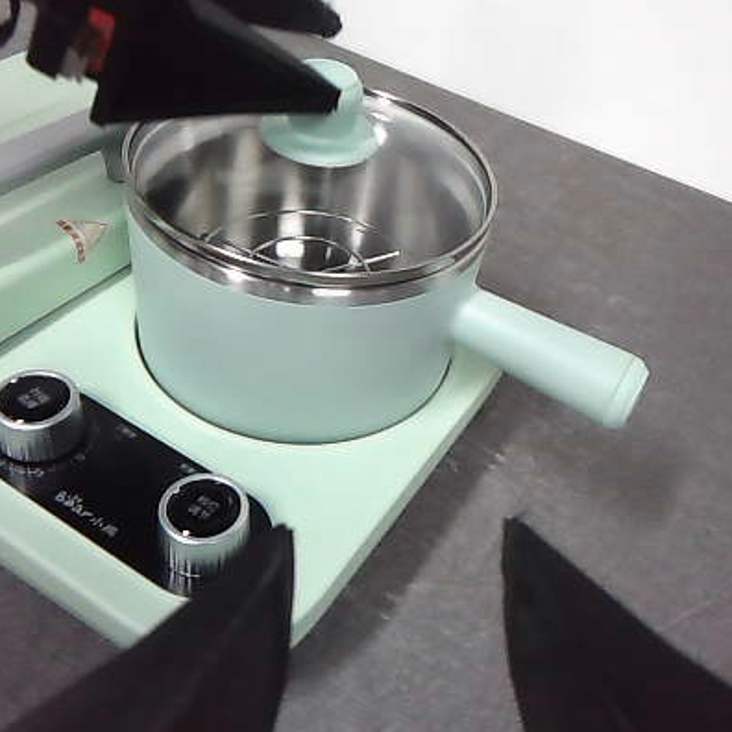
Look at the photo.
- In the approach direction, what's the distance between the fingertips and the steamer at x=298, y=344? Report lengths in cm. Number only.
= 19.8
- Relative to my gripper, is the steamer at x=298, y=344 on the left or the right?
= left
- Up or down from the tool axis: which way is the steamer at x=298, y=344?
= down
